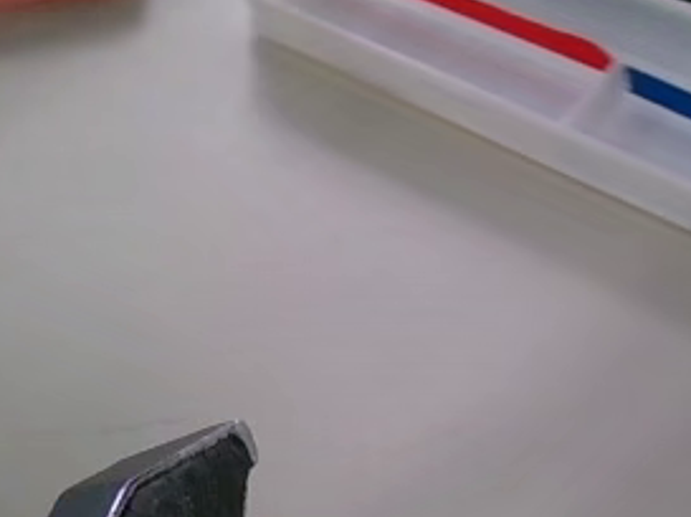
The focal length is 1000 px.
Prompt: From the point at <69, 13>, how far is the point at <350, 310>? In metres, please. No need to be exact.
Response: 0.17

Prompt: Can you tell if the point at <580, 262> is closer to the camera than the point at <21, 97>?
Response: Yes.

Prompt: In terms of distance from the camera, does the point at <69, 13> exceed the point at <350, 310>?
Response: Yes.

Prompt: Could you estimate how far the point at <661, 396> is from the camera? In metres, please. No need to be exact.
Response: 0.25

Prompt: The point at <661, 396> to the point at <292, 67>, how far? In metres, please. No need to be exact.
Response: 0.17

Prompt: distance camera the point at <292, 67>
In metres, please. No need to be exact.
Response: 0.34

